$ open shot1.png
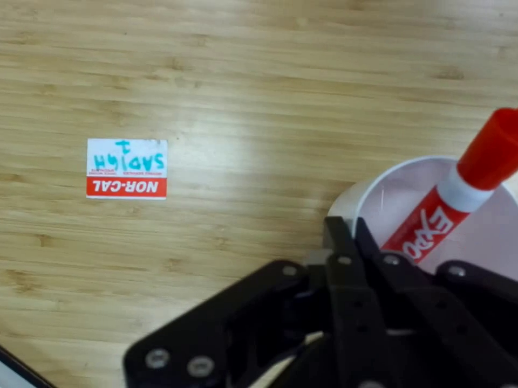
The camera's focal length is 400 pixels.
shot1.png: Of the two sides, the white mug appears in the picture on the right.
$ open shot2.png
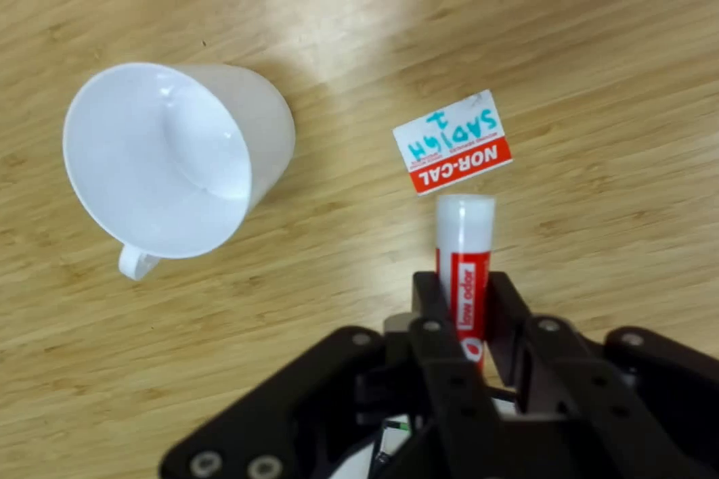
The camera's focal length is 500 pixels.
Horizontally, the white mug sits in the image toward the left.
